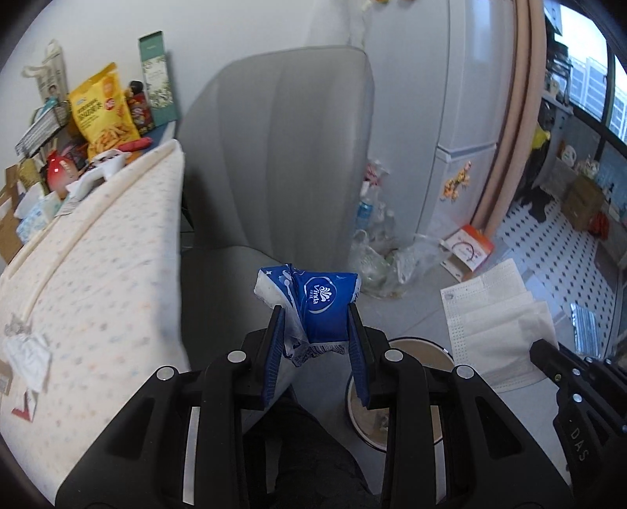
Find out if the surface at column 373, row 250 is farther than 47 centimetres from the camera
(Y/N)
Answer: Y
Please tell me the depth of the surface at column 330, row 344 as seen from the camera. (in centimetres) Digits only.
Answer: 11.8
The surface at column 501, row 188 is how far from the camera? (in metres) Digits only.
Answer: 0.871
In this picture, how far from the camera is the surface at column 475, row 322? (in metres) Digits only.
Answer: 0.144
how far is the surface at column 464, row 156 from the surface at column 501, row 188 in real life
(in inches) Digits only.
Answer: 16.2
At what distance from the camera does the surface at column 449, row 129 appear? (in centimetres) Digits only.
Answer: 59.2
